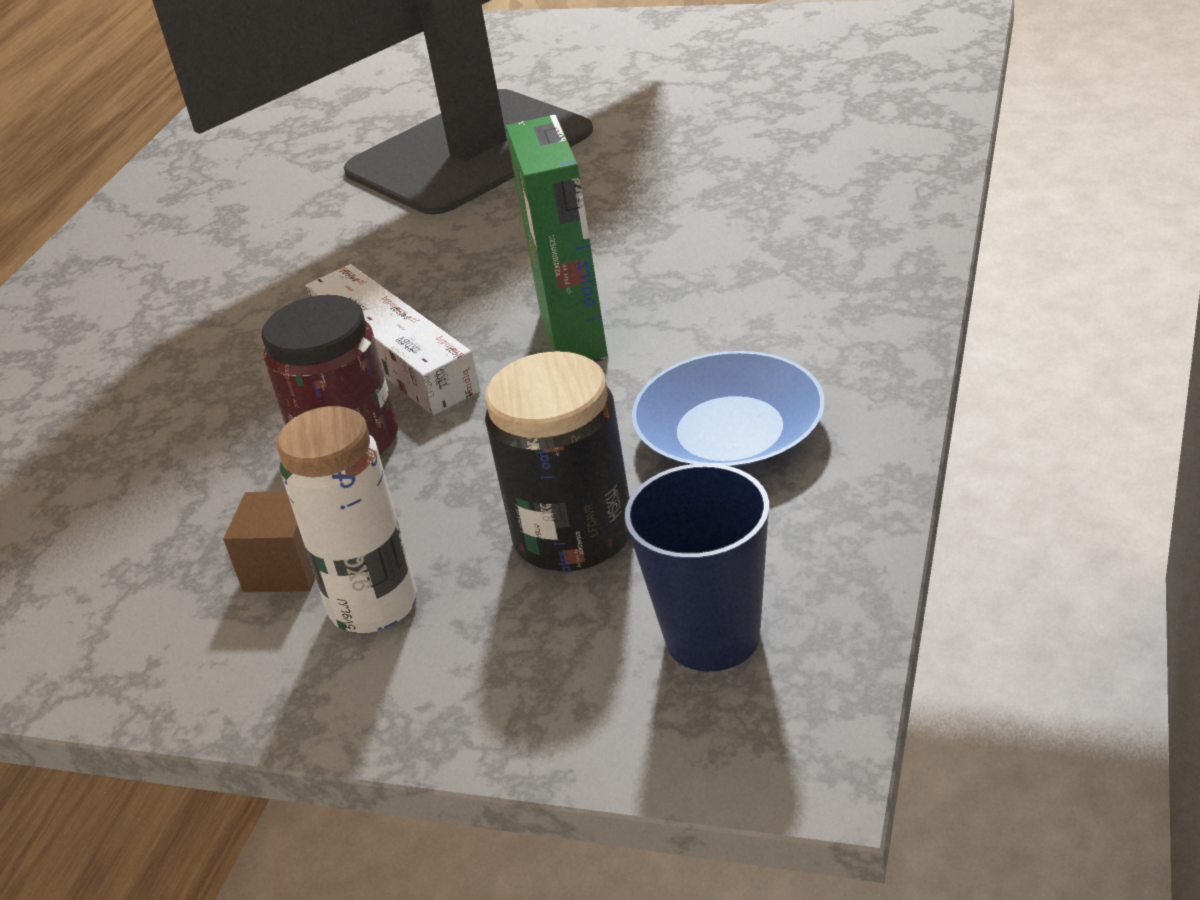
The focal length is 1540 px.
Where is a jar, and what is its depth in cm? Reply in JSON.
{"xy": [346, 519], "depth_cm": 96.0}
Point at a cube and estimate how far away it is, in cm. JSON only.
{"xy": [268, 545], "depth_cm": 104.4}
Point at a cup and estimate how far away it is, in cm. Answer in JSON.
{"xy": [707, 584], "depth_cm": 89.8}
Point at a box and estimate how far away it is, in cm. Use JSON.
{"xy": [407, 342], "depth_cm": 123.0}
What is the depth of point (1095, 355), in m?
2.59
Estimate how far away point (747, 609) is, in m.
0.93
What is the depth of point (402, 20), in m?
1.46
